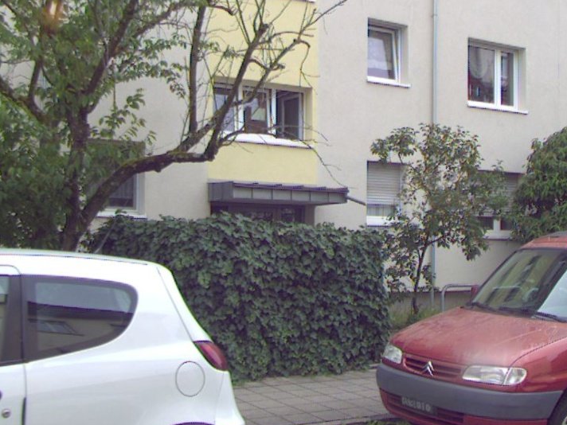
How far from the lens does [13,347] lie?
3.57 metres

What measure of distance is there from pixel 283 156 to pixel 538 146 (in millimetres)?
5472

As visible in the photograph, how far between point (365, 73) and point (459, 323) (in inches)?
404

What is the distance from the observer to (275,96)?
1609cm

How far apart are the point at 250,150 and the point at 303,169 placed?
47.1 inches

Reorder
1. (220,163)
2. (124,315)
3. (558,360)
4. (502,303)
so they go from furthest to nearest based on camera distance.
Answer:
(220,163), (502,303), (558,360), (124,315)

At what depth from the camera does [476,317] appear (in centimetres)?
611

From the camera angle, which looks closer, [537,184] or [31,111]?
[31,111]

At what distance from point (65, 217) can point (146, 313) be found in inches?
240

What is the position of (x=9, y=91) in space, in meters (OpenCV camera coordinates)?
(-3.57, -1.52, 10.25)

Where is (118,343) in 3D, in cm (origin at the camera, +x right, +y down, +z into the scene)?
(-82, 62, 384)

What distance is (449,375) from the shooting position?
5.57 m

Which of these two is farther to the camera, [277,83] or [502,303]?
[277,83]

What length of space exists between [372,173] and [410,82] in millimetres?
1999

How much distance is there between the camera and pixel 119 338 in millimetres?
3851

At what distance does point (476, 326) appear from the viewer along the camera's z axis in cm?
591

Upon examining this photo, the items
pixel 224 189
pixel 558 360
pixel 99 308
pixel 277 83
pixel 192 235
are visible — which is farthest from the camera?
pixel 277 83

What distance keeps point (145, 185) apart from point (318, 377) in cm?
615

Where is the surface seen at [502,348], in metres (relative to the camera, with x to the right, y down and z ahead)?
(1.53, 0.92, 5.46)

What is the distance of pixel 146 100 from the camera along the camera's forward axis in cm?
1339

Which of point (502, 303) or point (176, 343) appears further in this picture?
point (502, 303)

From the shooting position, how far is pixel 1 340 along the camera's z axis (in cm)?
369

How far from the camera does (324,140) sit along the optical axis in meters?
15.2
